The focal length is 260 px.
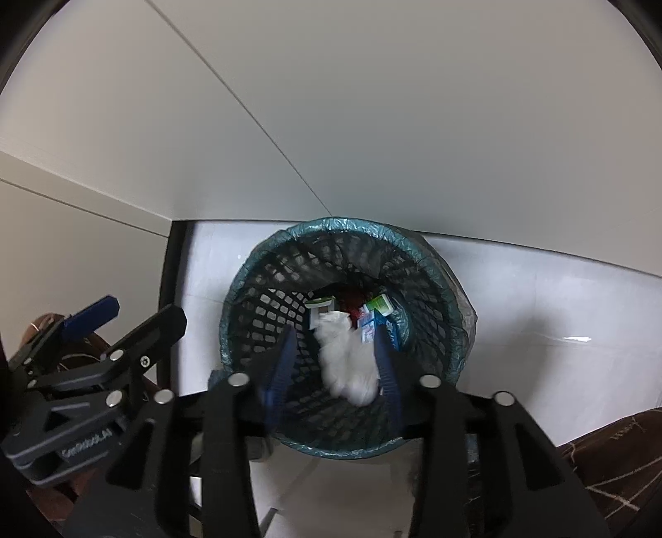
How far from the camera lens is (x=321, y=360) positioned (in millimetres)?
403

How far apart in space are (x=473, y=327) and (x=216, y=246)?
60.8cm

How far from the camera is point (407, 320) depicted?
0.466 m

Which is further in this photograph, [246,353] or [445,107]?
[246,353]

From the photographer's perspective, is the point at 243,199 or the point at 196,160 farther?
the point at 243,199

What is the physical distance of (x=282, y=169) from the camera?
24.5 centimetres

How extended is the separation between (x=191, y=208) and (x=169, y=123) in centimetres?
29.9

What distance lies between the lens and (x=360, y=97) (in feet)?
0.424

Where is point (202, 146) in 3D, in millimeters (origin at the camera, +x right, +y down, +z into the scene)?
(-130, -119, 200)

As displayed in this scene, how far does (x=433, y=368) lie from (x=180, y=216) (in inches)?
22.73

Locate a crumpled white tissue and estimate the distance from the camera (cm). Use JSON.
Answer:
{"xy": [346, 360], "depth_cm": 39.2}

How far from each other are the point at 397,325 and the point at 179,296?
0.593 meters

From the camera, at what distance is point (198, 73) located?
0.343 feet

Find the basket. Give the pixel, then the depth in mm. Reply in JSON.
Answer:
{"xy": [265, 290], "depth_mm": 332}

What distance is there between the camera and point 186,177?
27.9 cm

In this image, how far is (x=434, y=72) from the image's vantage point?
0.315 ft

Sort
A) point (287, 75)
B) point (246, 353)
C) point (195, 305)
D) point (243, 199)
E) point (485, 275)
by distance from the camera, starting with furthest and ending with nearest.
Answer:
point (195, 305) → point (485, 275) → point (243, 199) → point (246, 353) → point (287, 75)

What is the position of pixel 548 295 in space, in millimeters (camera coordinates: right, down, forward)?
(455, 55, 408)

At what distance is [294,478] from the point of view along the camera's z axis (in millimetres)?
538
